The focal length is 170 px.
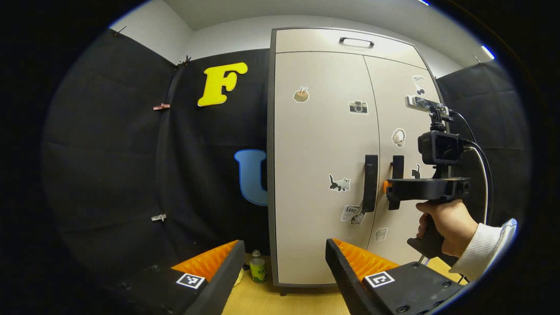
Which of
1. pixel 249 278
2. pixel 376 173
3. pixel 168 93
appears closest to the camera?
pixel 376 173

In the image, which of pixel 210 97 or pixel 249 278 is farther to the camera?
pixel 210 97

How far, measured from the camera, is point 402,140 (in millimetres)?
328

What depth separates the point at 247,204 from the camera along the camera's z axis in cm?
76.9

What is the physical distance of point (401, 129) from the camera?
1.079 feet

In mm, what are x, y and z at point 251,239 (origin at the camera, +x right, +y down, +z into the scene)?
(-152, 494, 770)

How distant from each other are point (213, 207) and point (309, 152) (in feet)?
2.15

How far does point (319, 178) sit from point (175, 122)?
833 mm

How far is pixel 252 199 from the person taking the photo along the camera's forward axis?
76.0cm

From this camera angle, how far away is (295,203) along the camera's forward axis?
1.225 ft

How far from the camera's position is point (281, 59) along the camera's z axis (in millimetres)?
380

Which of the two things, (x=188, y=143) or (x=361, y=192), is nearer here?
(x=361, y=192)

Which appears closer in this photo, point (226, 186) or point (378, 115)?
point (378, 115)

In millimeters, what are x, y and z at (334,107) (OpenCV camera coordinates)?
(129, -136, 362)

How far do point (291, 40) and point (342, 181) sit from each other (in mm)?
477

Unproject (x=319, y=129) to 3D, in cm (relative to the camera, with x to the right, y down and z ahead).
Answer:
(9.1, -7.3, 36.6)

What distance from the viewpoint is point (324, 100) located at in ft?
1.20

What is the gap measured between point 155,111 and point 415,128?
1.12 m

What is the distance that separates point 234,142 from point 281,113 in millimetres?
453

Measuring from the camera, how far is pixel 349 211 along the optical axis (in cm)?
35.5

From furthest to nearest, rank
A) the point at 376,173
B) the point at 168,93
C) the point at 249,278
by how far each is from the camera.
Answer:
the point at 168,93 → the point at 249,278 → the point at 376,173

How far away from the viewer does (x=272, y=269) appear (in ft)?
1.26

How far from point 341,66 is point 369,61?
0.10m
